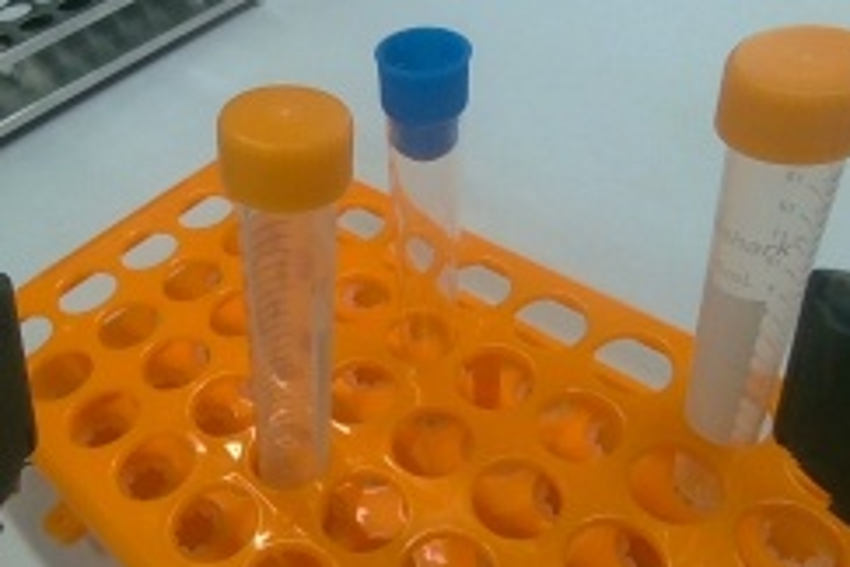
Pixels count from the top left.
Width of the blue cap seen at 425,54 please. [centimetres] 1.4 centimetres
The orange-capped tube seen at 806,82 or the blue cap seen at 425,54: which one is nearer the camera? the orange-capped tube
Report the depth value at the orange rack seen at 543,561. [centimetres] 14.5 centimetres
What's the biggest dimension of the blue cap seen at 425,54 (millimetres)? 22 millimetres
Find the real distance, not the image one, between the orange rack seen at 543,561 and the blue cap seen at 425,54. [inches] 3.8 inches
